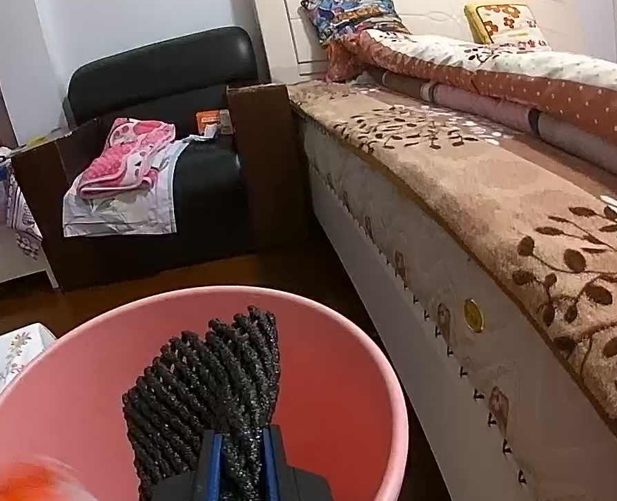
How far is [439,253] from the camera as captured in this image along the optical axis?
511 millimetres

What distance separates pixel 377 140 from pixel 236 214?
27.64 inches

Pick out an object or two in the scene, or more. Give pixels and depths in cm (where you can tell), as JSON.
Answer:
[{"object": "black foam net sleeve", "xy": [210, 388]}, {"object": "bin", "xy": [348, 388], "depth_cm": 22.3}]

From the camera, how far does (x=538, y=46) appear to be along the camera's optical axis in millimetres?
1612

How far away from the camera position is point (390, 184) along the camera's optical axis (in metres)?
0.648

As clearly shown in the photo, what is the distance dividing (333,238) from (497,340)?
795 mm

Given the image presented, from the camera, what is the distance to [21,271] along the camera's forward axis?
134.8cm

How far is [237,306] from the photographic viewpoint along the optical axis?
0.877 feet

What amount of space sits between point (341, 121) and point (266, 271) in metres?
0.555

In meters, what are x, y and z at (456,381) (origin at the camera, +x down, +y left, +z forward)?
(0.155, -0.191, 0.497)

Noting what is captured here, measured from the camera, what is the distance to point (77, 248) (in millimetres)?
1281

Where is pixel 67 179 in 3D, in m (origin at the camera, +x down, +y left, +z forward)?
(-0.255, 0.746, 1.189)

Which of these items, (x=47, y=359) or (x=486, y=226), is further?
(x=486, y=226)

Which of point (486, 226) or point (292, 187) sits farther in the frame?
point (292, 187)

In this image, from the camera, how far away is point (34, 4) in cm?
138.4

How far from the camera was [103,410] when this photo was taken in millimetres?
247

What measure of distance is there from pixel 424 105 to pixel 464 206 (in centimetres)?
56.7

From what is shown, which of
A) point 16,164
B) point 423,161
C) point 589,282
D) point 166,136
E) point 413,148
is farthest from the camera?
point 166,136
